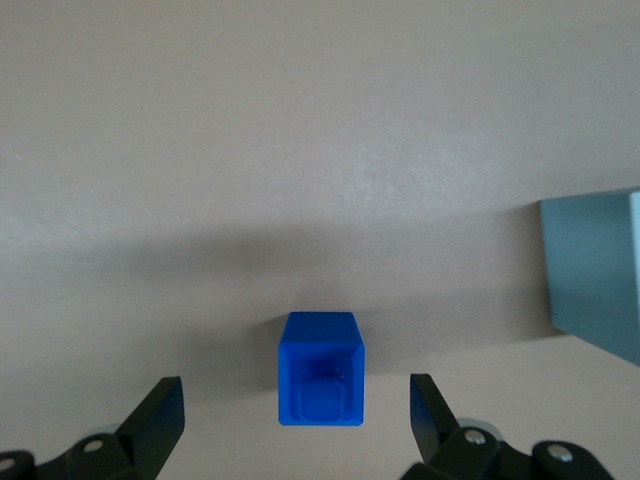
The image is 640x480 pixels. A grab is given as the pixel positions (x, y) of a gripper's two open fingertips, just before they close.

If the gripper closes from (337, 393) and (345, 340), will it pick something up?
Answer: No

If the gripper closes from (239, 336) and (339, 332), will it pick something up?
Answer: No

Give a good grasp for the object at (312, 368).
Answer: [[263, 367], [377, 367]]

